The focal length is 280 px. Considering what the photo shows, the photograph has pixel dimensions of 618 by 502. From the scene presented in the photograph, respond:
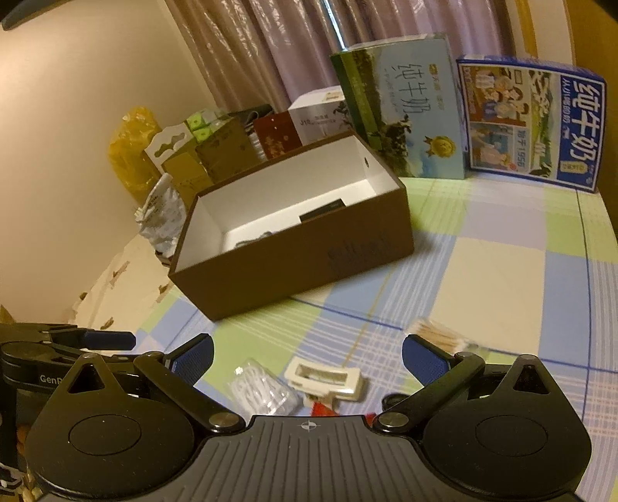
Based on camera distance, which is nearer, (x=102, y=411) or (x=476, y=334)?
(x=102, y=411)

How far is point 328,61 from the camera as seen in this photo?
3.963 feet

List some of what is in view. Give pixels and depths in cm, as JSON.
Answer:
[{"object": "curtain", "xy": [270, 46], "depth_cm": 123.6}]

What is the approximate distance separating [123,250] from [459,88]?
1.849m

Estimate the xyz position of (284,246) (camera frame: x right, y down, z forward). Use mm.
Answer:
(-29, -26, 364)

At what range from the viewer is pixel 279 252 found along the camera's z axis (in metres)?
0.369

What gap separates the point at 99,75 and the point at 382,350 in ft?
6.469

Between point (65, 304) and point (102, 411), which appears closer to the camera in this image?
point (102, 411)

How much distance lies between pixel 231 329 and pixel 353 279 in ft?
0.658

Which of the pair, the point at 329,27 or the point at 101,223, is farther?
the point at 101,223

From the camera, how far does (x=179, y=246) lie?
430 millimetres

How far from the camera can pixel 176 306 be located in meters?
0.515

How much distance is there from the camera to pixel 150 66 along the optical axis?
1.321 metres

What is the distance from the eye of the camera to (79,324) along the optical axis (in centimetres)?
116.8

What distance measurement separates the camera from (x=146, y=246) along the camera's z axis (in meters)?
1.415

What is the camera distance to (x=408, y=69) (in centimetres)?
36.6

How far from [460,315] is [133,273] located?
1.428 m

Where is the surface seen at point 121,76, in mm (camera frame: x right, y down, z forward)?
(-1146, -1170, 1201)
